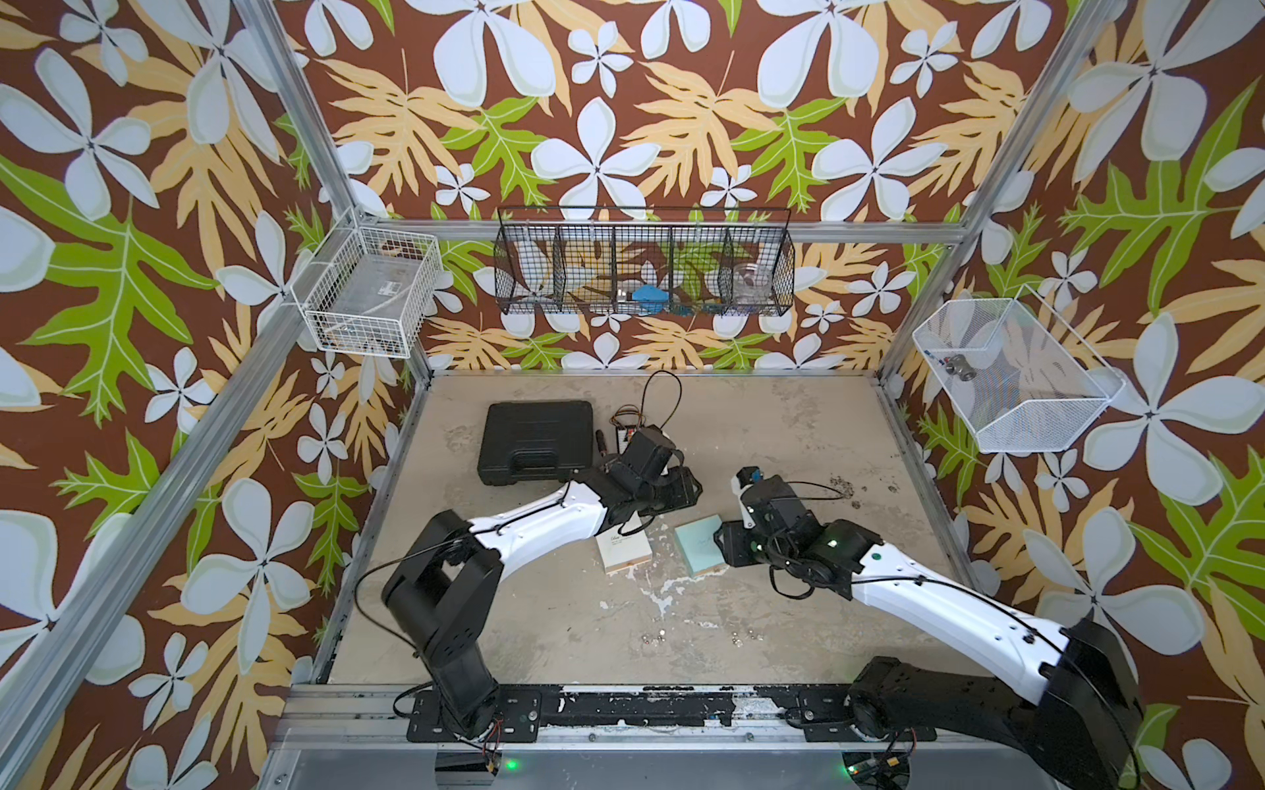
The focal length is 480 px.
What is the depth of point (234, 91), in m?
0.672
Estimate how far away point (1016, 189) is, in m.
0.854
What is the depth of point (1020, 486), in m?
0.836
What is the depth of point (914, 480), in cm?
106.6
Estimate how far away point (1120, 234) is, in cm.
65.5
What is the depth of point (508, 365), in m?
1.260
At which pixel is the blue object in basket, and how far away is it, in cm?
(652, 298), 96.5 cm
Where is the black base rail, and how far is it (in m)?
(823, 711), 0.760 m
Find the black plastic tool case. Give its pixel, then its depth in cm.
(522, 440), 103.5 cm
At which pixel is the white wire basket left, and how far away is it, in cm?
(366, 290), 86.1 cm
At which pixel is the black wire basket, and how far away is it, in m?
(569, 261), 1.007 m
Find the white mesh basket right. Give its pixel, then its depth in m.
(1020, 379), 0.833 m
